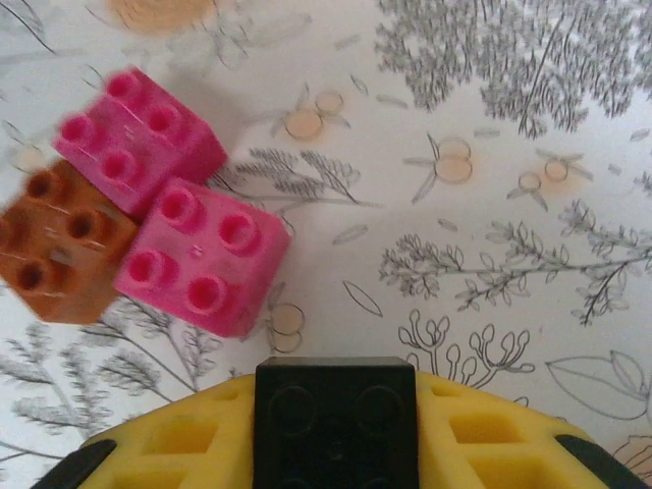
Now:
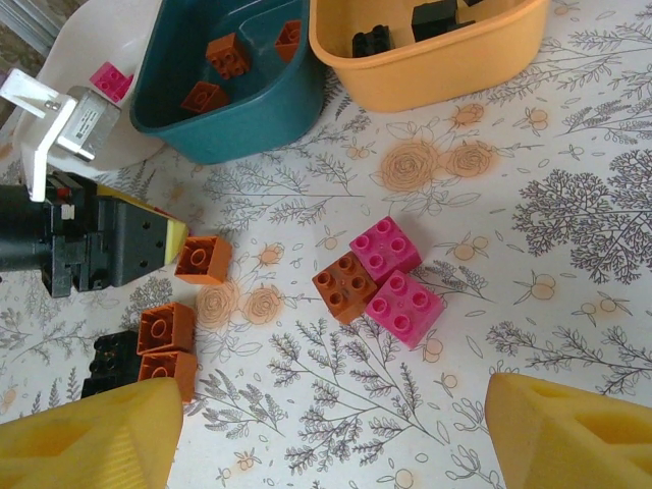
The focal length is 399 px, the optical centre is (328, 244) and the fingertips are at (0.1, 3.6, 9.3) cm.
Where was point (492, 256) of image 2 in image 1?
[356, 124]
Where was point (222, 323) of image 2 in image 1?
out of view
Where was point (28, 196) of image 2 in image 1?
out of view
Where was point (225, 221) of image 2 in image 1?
out of view
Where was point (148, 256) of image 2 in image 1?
out of view
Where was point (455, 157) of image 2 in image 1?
out of view
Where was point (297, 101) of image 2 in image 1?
out of view
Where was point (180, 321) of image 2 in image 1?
out of view
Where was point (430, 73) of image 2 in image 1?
out of view
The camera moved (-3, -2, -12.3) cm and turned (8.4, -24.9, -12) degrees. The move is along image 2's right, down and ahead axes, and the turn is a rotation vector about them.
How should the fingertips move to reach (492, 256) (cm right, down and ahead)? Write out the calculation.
In image 1: (356, 124)
Lens distortion: small
With the camera's turn undone = (356, 124) rotated by (-8.4, 24.9, 12) degrees = (566, 202)
Parallax in x = 566 - 492 = 74 px
Pixels from centre = 566 - 328 = 238 px
Depth = (focal length * move right - pixels from centre * move ahead) / parallax = (399 * (-3) - 238 * (-12.3)) / 74 = (-1197 - (-2927.4)) / 74 = 1730.4 / 74 = 23.4 cm
Right of the camera = (x - centre x) * depth / focal length = (492 - 328) * 23.4 / 399 = 9.6 cm
Down from the camera = (y - centre y) * depth / focal length = (256 - 244) * 23.4 / 399 = 0.7 cm
Offset = (right, down, depth) - fingertips = (9.6, 0.7, 23.4) - (0.1, 3.6, 9.3) = (9.5, -2.9, 14.1) cm
Is that point where the fingertips would close? no
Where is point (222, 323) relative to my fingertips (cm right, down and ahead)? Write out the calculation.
In image 1: out of view, so can't triangulate
Depth ≈ 28.7 cm
Right of the camera = (x - centre x) * depth / focal length = (222 - 328) * 28.7 / 399 = -7.6 cm
Down from the camera = (y - centre y) * depth / focal length = (323 - 244) * 28.7 / 399 = 5.7 cm
Offset = (right, down, depth) - fingertips = (-7.6, 5.7, 28.7) - (0.1, 3.6, 9.3) = (-7.7, 2.1, 19.4) cm
Is that point where the fingertips would close? no
